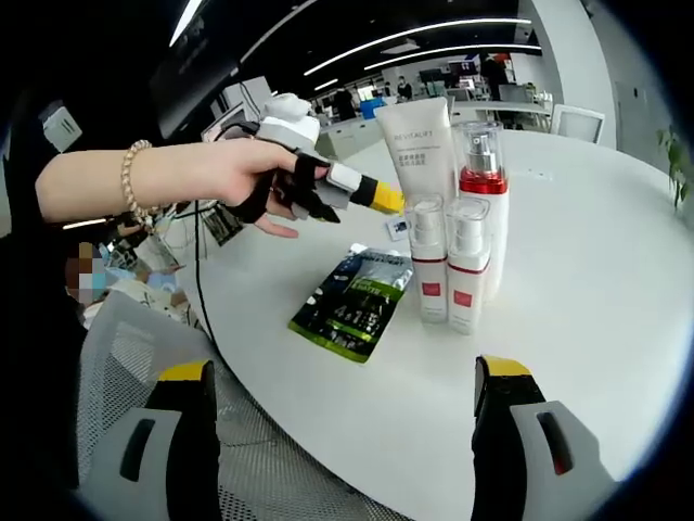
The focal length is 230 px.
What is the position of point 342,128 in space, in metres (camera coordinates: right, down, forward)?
(-0.018, -1.712, 2.615)

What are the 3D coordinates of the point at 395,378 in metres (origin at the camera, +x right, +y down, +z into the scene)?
(0.045, 0.101, 0.176)

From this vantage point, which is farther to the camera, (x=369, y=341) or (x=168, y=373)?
(x=369, y=341)

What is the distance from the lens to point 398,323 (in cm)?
22.0

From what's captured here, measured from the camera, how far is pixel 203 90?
46.9 centimetres

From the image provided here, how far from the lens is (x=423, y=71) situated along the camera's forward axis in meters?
3.460

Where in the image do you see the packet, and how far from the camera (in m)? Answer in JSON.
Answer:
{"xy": [352, 304], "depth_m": 0.259}

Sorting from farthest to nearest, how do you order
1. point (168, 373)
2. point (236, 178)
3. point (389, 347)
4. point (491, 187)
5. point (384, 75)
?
point (384, 75)
point (389, 347)
point (236, 178)
point (491, 187)
point (168, 373)

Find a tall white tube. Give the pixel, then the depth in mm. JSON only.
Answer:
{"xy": [418, 136], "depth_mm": 150}

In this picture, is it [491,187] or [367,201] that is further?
[367,201]

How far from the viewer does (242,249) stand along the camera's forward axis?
512 mm

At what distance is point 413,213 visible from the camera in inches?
5.66

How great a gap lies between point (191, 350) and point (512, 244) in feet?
1.503

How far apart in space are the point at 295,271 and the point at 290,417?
0.226 metres

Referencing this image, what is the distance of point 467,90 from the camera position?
263.6 cm

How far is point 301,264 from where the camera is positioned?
1.202 feet

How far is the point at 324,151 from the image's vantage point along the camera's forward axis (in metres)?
3.546

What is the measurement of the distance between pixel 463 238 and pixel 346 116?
4.468m

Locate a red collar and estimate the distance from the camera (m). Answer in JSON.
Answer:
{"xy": [485, 185], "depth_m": 0.131}

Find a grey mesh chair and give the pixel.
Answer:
(103, 380)

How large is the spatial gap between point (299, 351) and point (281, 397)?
0.057 m
